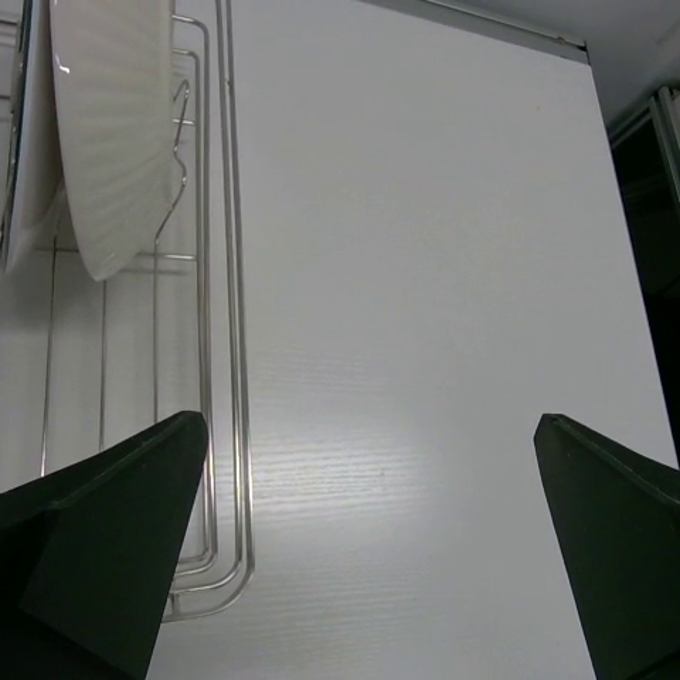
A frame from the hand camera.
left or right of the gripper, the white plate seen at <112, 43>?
left
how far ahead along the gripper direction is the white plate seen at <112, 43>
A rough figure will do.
153 millimeters
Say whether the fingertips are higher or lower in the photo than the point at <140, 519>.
higher
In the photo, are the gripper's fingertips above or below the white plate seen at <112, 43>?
below
